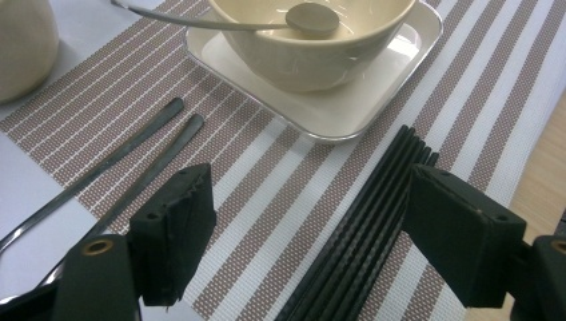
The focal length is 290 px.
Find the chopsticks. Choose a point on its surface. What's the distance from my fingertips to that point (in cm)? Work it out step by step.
Where the fingertips would meet: at (305, 177), depth ≈ 11.2 cm
Chopsticks: at (363, 232), depth ≈ 16.3 cm
Forward = object depth − fingertip depth = 16.3 − 11.2 = 5.1 cm
Right of the fingertips ≈ 3.7 cm
Down from the fingertips ≈ 3.4 cm
Total distance = √(forward² + right² + down²) = √(5.1² + 3.7² + 3.4²) = 7.2 cm
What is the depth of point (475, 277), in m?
0.068
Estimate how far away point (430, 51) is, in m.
0.226
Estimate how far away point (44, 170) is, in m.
0.183
